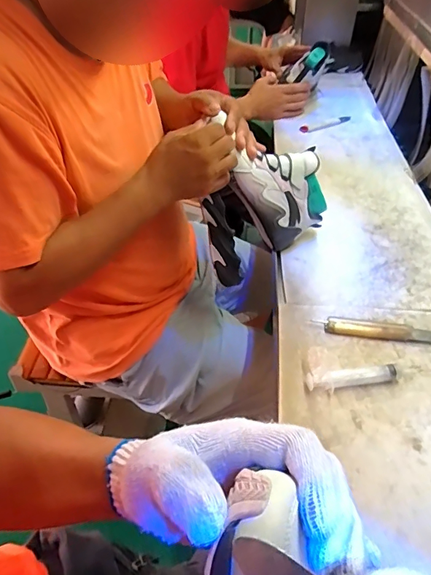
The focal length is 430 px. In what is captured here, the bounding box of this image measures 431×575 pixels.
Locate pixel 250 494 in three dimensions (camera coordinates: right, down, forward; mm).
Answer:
(18, 105, 223)

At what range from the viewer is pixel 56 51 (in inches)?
19.56

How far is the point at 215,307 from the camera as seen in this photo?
0.840m

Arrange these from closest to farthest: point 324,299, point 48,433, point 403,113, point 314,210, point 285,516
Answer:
point 285,516 → point 48,433 → point 324,299 → point 314,210 → point 403,113

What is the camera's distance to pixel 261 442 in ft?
0.841

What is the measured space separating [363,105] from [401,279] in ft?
2.628

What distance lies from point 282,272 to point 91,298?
316 mm

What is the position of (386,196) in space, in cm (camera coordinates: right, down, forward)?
(35.7, -19.0, 88.7)

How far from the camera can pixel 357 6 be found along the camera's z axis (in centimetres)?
142.4

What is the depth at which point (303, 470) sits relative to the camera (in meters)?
0.235

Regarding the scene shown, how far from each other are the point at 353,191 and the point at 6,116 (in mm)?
697

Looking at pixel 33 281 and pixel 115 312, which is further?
pixel 115 312

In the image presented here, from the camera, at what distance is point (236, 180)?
0.631m

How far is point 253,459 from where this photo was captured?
257mm

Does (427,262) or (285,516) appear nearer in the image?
(285,516)

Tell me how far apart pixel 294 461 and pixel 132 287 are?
1.707ft

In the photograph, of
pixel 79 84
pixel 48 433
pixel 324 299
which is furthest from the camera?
pixel 324 299

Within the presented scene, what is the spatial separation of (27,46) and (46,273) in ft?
0.835

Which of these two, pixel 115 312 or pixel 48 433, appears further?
pixel 115 312

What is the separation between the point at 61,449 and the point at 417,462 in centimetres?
37.9

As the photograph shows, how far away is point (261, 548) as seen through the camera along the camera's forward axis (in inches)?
8.08

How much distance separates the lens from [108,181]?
612 mm

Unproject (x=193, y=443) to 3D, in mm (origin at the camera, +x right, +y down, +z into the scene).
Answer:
(-14, 96, 270)
